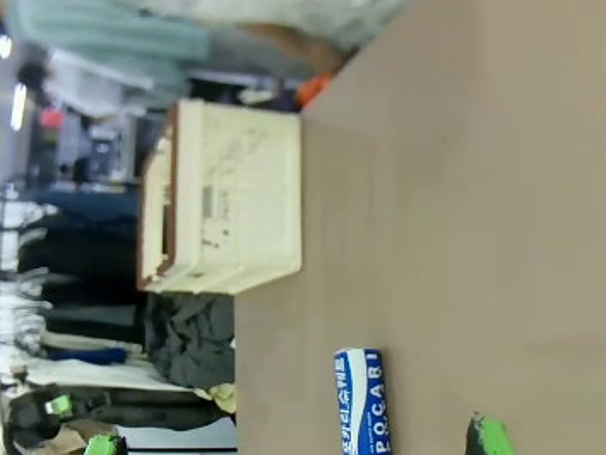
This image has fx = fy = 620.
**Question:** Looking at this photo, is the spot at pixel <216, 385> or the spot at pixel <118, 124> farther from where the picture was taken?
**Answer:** the spot at pixel <118, 124>

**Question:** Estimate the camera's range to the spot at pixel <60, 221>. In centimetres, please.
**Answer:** 189.8 cm

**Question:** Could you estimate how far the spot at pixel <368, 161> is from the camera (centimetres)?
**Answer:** 76.0 cm

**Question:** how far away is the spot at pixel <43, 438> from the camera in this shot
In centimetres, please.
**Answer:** 100.1 cm

